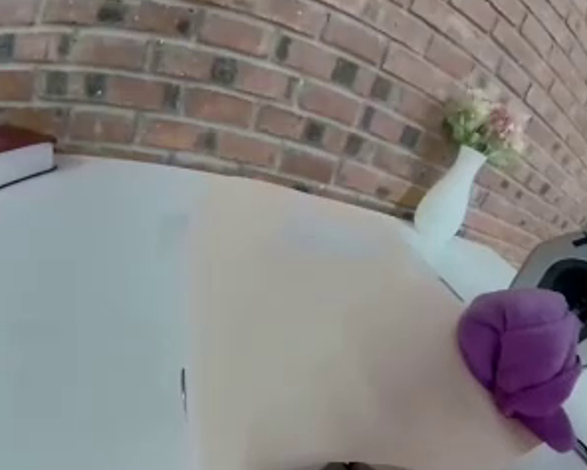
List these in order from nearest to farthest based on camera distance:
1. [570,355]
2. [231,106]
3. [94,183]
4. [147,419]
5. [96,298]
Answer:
[570,355], [147,419], [96,298], [94,183], [231,106]

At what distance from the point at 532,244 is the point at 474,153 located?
2.092 feet

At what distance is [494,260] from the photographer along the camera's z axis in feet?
2.28

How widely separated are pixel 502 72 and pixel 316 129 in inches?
17.96

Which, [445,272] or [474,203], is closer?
[445,272]

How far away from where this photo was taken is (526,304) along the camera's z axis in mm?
132

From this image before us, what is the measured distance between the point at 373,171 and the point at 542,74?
519 millimetres

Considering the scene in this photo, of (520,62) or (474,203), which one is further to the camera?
(474,203)

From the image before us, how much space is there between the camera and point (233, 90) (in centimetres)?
51.6

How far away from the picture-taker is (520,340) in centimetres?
12.7

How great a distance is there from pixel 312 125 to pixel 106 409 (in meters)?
0.54

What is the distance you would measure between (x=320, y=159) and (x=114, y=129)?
371 mm

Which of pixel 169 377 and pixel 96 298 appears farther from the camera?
pixel 96 298

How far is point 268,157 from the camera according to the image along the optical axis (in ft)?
1.92

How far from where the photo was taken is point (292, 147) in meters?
0.59

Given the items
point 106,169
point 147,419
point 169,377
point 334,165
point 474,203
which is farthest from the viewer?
point 474,203

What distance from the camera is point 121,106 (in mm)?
483

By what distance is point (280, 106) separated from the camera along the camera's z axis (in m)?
0.55

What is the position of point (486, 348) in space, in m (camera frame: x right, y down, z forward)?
(0.116, 0.064, 0.148)

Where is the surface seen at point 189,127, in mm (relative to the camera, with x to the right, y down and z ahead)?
(-178, -186, 527)

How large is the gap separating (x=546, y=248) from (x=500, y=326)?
0.292ft

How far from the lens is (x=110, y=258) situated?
0.890 feet

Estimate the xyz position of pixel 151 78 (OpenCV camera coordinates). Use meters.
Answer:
(-0.229, -0.258, 0.476)
